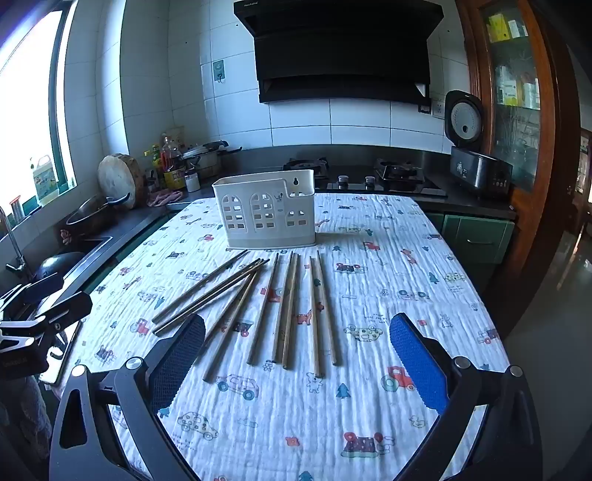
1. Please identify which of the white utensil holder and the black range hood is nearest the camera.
the white utensil holder
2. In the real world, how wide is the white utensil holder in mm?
roughly 188 millimetres
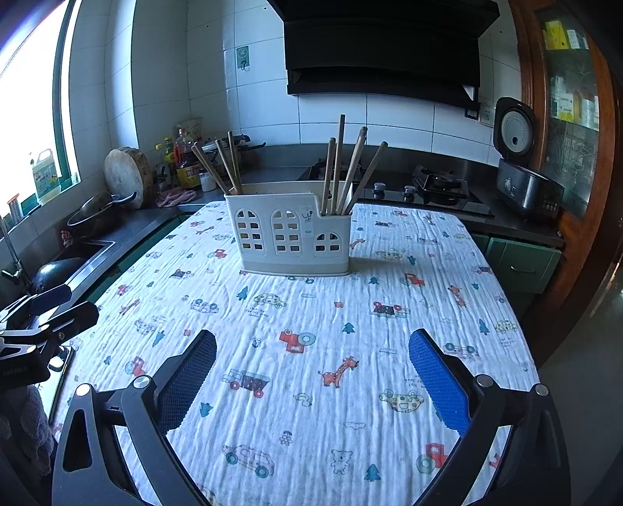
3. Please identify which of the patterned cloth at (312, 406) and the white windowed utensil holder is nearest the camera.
the patterned cloth
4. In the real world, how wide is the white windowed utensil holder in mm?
roughly 183 millimetres
